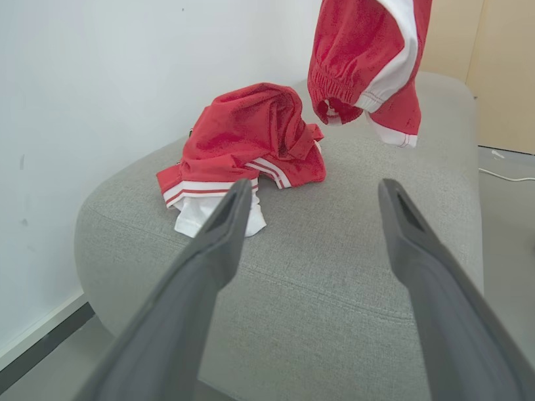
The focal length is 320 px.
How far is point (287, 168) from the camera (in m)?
0.417
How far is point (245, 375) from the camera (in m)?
0.380
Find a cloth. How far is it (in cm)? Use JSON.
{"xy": [251, 140], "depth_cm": 40.0}
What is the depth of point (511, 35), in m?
1.165
